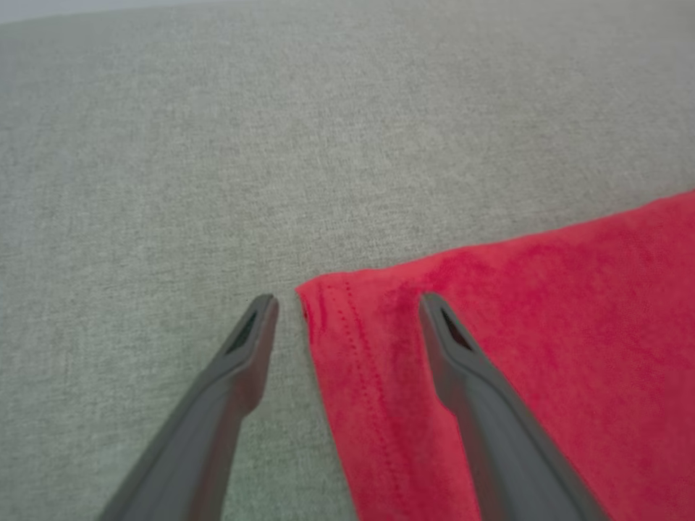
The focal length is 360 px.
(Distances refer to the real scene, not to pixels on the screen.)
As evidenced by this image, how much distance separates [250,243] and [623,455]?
0.438 ft

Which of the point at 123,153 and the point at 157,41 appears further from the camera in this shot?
the point at 157,41

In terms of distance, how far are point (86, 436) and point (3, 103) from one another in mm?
183

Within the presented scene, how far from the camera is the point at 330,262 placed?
12.7 cm

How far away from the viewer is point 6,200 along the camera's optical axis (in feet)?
0.46

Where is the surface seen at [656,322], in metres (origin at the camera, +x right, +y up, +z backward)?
(0.103, -0.021, -0.119)

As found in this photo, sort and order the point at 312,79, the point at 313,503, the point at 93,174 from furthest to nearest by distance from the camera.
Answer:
the point at 312,79 → the point at 93,174 → the point at 313,503

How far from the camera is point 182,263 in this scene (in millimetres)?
126

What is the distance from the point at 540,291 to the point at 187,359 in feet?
0.39

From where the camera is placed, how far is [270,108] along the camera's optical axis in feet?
0.55

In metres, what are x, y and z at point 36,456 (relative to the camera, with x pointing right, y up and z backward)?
(-0.090, -0.057, -0.098)

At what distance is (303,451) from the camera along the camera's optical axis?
102 millimetres

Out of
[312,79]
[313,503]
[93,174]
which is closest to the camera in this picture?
[313,503]

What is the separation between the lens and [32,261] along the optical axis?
0.13 m

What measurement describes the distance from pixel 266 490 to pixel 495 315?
8.6 cm

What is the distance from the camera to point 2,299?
0.390 feet

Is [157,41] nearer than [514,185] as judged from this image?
No

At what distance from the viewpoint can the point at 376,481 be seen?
0.317ft

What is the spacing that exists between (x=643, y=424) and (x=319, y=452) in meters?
0.10

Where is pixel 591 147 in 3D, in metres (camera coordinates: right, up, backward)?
(0.110, 0.051, -0.160)

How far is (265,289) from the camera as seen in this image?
0.12m

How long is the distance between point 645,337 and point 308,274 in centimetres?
11.4

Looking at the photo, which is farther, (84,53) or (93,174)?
(84,53)
